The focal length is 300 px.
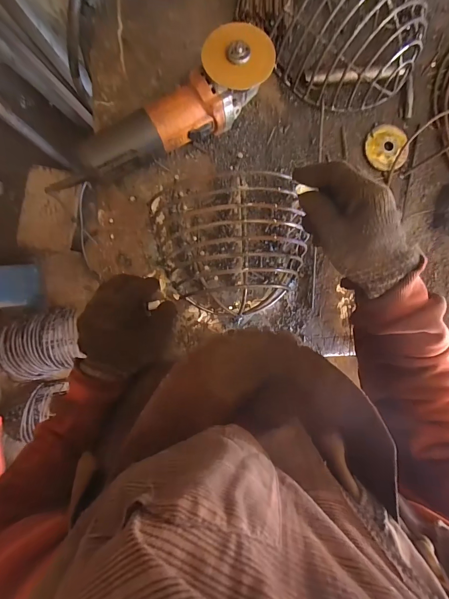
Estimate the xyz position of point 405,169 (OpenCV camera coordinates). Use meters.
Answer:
(0.301, -0.216, 0.500)

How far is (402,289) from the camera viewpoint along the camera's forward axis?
29.1cm

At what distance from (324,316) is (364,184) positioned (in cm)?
25.8

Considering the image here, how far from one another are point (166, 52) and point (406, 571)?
61.1 cm

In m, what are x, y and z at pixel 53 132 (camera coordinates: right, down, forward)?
(-0.718, -0.701, 1.268)

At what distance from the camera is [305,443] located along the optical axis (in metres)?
0.211

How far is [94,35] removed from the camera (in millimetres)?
432

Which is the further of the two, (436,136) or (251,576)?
(436,136)

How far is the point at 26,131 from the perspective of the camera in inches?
38.70

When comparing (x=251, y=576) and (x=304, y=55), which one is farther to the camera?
(x=304, y=55)

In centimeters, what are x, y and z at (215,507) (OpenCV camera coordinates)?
(-0.4, 8.1, 11.7)

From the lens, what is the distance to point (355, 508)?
0.167 meters

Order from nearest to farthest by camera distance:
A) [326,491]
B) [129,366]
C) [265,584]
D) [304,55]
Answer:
[265,584], [326,491], [129,366], [304,55]

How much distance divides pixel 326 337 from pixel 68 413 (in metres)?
0.387

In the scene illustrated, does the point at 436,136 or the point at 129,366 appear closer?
the point at 129,366

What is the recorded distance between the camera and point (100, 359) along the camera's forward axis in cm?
39.4

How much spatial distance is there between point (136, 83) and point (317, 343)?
1.603 feet

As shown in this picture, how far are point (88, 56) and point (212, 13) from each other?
0.637 ft

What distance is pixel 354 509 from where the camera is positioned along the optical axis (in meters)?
0.166

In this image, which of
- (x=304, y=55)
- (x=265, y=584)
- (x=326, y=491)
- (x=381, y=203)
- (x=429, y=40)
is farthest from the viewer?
(x=429, y=40)

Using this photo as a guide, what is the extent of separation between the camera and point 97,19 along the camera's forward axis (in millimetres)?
425

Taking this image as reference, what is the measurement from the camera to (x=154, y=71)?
451 millimetres

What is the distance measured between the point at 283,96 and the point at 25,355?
46.30 inches
